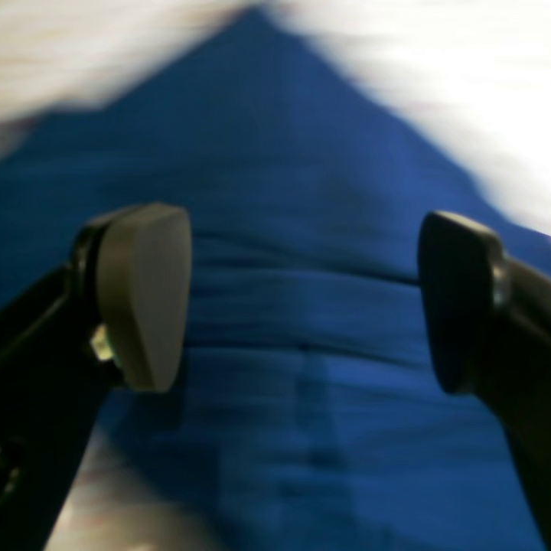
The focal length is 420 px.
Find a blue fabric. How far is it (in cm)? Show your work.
Position in the image: (310, 442)
Edges: (143, 471), (440, 154)
Size in pixels = sqrt((440 - 143)^2 + (471 - 154)^2) = 434 px
True size: about 27.2 cm
Depth = focal length * true size / size in pixels = 420 * 27.2 / 434 = 26.3 cm
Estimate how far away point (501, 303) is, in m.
0.07
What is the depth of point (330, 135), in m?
0.29
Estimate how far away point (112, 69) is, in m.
0.31
